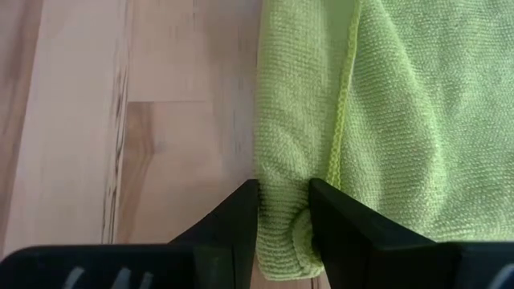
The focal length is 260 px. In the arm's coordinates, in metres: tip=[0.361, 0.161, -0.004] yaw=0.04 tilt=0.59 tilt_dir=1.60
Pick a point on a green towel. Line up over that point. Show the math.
Green towel: pixel (386, 89)
Spot straight below the gripper: (284, 189)
Error right in the image: about 0.047 m
Error up in the image: about 0.044 m
Image right, in the arm's axes = (cos(yaw), sin(yaw)) = (cos(0.04), sin(0.04)) = (0.999, 0.040)
Image up, in the arm's axes = (-sin(yaw), cos(yaw)) = (-0.040, 0.999)
Move = error right * image right + error up * image up = 0.047 * (0.999, 0.040) + 0.044 * (-0.040, 0.999) = (0.045, 0.046) m
New position = tip + move = (0.361, 0.161) + (0.045, 0.046) = (0.406, 0.207) m
Length of the move = sqrt(0.045^2 + 0.046^2) = 0.064 m
Lined up before moving (within 0.02 m)? 0.064 >= 0.02, so no
